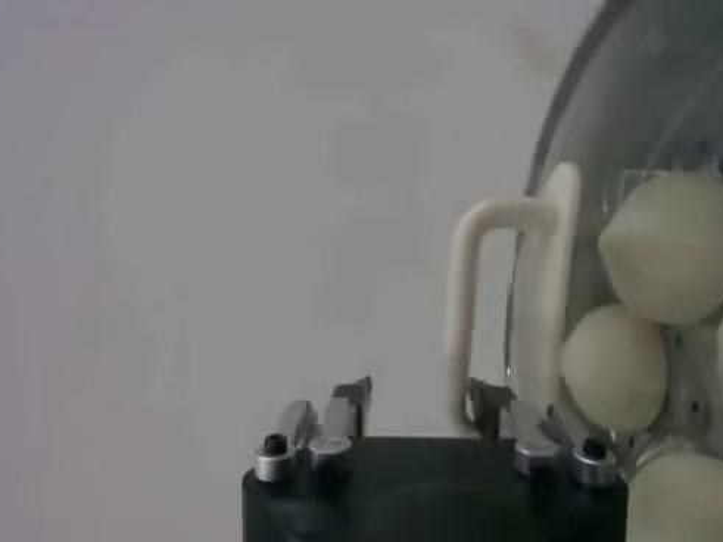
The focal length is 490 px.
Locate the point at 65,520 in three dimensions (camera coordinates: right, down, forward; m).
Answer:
(-0.314, 0.265, 0.538)

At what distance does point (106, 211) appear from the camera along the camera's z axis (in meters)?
0.56

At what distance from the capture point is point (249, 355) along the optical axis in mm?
545

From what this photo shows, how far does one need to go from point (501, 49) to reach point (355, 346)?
38.9cm

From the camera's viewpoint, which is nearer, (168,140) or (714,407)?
(714,407)

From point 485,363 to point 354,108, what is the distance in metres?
0.33

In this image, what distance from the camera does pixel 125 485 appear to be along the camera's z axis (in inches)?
21.21

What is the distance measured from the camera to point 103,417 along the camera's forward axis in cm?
54.6

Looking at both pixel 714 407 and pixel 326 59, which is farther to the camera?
pixel 326 59

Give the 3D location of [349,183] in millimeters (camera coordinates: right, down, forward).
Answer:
(-12, -99, 556)

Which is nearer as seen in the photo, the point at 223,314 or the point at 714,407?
the point at 714,407

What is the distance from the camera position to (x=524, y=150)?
0.55 meters

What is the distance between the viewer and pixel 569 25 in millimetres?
564

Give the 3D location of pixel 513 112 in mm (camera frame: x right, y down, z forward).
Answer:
(179, -186, 557)

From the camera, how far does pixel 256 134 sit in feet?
1.85

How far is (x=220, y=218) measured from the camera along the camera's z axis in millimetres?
559

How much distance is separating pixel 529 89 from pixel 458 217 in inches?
6.97

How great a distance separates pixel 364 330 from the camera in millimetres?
545

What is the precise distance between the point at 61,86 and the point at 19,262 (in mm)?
204

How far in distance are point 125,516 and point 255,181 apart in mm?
387

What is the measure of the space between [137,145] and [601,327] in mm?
524
